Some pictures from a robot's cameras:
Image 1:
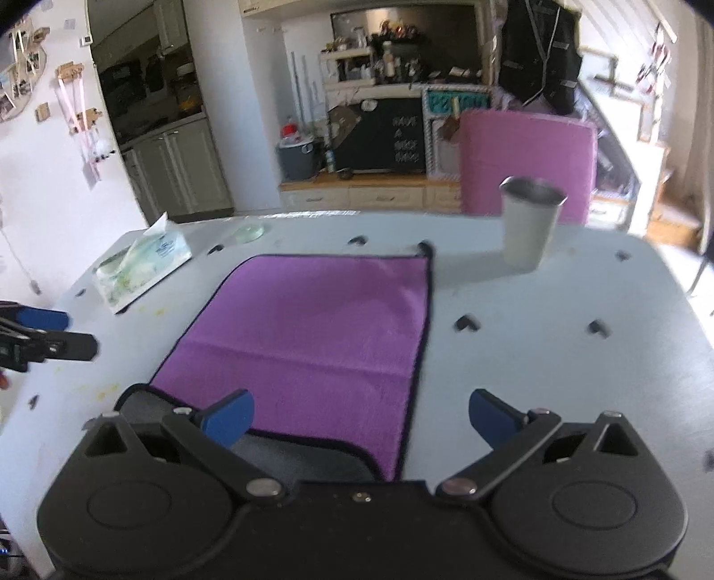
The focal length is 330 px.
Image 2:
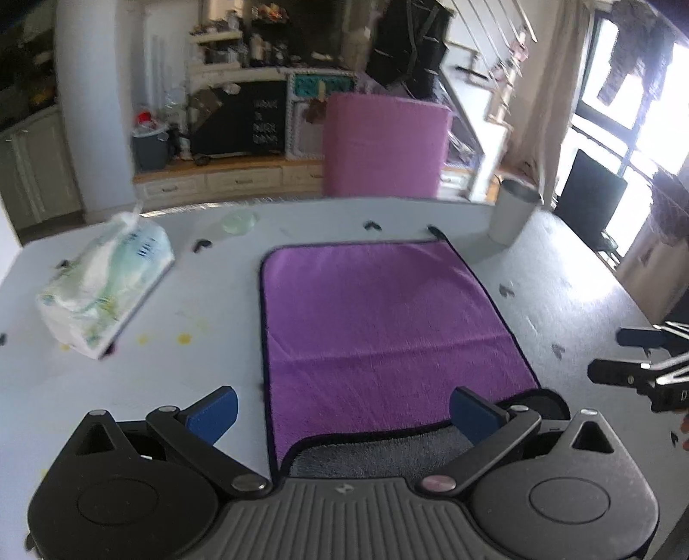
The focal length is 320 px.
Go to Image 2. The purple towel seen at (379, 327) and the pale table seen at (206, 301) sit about 20 centimetres from each other.
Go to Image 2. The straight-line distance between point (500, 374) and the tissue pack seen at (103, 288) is 44 centimetres.
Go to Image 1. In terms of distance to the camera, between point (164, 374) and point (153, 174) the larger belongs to point (153, 174).
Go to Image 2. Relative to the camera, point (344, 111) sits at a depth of 144 centimetres.
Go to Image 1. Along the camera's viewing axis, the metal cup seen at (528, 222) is 35 centimetres out.
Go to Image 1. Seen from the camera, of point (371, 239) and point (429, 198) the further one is point (429, 198).
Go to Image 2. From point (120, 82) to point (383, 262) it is 199 centimetres.
